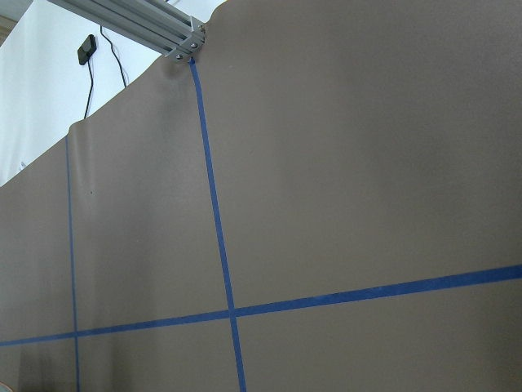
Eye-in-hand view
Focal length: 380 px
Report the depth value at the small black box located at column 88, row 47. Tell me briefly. Close to 96.6cm.
